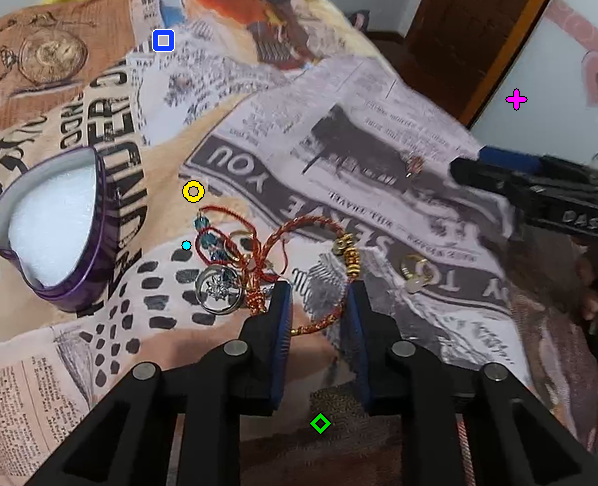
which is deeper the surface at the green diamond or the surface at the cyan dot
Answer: the surface at the cyan dot
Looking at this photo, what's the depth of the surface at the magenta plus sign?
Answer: 83.7 cm
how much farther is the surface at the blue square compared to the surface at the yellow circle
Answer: 12.4 cm
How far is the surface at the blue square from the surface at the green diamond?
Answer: 39.9 cm
